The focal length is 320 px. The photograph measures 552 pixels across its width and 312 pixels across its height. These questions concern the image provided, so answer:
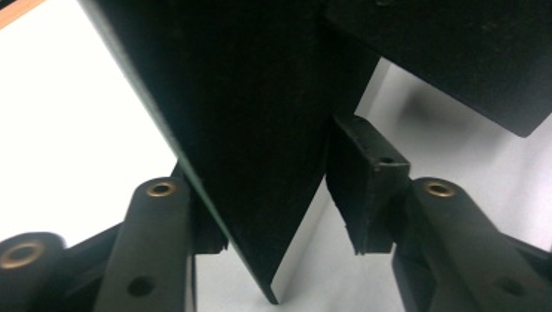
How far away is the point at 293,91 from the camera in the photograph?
0.260 feet

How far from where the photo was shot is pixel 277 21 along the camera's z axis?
0.221ft

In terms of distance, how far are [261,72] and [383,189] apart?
39mm

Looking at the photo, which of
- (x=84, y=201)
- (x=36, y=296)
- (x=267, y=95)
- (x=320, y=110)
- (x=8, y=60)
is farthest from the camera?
(x=8, y=60)

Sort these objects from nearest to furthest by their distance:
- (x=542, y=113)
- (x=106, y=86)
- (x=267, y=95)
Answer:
(x=267, y=95) < (x=542, y=113) < (x=106, y=86)

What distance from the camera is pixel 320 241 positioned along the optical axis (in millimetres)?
135

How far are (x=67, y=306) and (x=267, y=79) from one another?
0.06 metres

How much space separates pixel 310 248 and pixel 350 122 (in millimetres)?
61

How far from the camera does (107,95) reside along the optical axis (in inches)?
7.96

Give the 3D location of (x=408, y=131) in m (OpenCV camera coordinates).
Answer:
(0.066, -0.012, 0.163)

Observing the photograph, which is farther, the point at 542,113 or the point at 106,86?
the point at 106,86

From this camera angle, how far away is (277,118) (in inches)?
3.05

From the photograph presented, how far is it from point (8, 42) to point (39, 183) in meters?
0.17

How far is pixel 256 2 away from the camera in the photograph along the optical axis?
6.1 cm

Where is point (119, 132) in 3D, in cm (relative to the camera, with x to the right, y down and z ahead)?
(-9.0, -1.3, 18.1)

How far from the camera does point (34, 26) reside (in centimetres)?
27.0

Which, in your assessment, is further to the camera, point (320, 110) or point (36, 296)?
point (320, 110)

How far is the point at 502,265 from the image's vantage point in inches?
2.16

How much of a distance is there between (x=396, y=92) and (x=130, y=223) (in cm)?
15.7

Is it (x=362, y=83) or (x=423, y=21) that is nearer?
(x=423, y=21)

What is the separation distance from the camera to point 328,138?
102mm

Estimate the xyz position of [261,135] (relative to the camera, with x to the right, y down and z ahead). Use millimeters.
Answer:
(-4, -5, 75)

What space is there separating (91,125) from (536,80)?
210 millimetres
